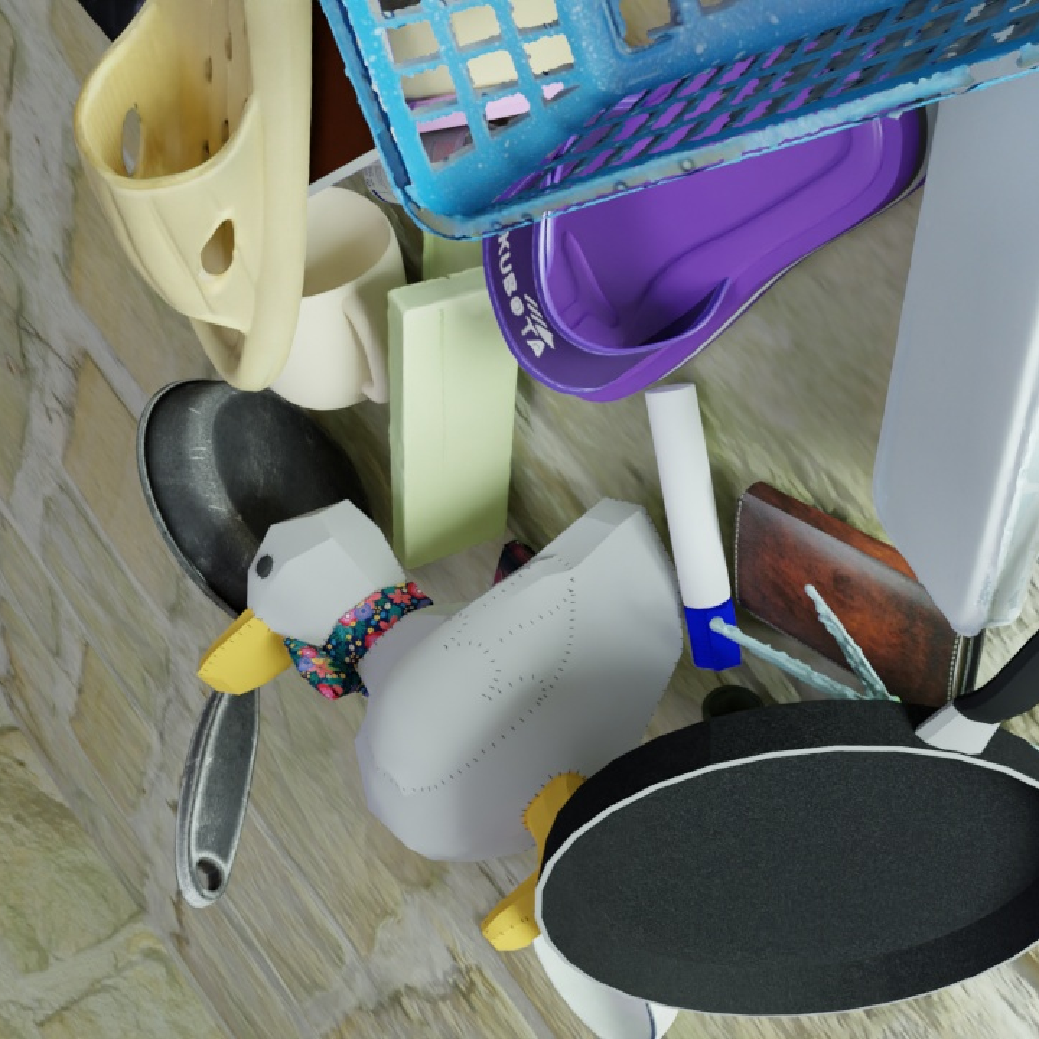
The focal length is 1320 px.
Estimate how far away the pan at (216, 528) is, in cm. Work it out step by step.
Edge pixels: (169, 383), (219, 897)
Actual span across the line of sight ≈ 30.5 cm
Apparent span = √((219 − 169)² + (897 − 383)²) = 516 px
Distance = focal length × actual span ÷ apparent span = 1320 × 30.5 ÷ 516 = 78.0 cm
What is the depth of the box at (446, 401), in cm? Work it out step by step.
Edge pixels: (437, 235), (437, 561)
Actual span across the line of sight ≈ 17.5 cm
Apparent span = 561 − 235 = 326 px
Distance = focal length × actual span ÷ apparent span = 1320 × 17.5 ÷ 326 = 70.9 cm
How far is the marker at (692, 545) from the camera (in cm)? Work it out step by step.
Edge pixels: (668, 385), (719, 670)
Actual span across the line of sight ≈ 13.5 cm
Apparent span = √((719 − 668)² + (670 − 385)²) = 290 px
Distance = focal length × actual span ÷ apparent span = 1320 × 13.5 ÷ 290 = 61.4 cm
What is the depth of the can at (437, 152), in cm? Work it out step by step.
Edge pixels: (379, 198), (463, 126)
Actual span across the line of sight ≈ 5.5 cm
Apparent span = √((463 − 379)² + (198 − 126)²) = 111 px
Distance = focal length × actual span ÷ apparent span = 1320 × 5.5 ÷ 111 = 65.4 cm
